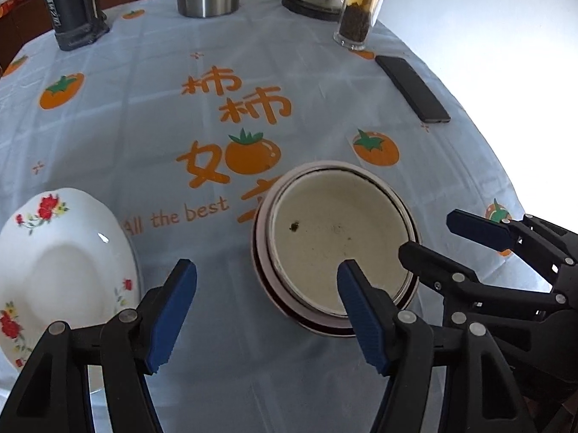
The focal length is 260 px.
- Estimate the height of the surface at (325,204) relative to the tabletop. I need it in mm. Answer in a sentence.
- Relative to the tabletop, the height of the surface at (325,204) is 37 mm.
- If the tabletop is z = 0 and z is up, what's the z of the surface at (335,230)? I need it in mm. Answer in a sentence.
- The surface at (335,230) is 19 mm above the tabletop.
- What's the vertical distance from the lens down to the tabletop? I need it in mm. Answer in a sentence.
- The lens's height over the tabletop is 218 mm.
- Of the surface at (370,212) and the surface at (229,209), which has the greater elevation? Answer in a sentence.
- The one that's higher is the surface at (370,212).
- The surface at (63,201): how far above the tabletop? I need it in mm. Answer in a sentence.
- Measured up from the tabletop, the surface at (63,201) is at 39 mm.
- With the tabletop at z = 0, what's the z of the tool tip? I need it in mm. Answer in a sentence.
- The tool tip's height over the tabletop is 87 mm.
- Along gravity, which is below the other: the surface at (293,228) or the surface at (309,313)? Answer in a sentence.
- The one that's lower is the surface at (293,228).
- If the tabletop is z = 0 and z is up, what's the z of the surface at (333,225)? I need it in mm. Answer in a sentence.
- The surface at (333,225) is 22 mm above the tabletop.
